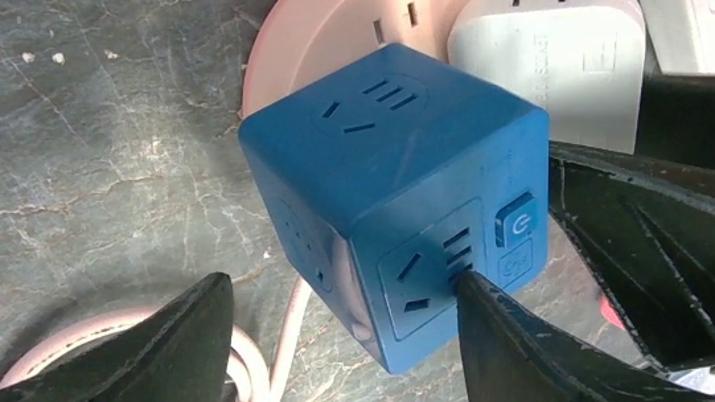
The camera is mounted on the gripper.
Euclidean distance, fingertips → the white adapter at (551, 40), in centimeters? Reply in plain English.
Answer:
Straight-line range from the fingertips to the white adapter at (551, 40): 9.5cm.
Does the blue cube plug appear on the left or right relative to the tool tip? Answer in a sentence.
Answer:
To line up with the blue cube plug, the gripper must shift right.
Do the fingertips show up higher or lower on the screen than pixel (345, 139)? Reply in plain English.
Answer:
In the photo, the fingertips appear lower than pixel (345, 139).
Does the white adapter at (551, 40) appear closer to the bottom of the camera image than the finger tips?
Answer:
No.
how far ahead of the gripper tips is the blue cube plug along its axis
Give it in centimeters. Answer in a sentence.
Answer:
Along where the gripper points, the separation between its tips and the blue cube plug is 1.3cm.
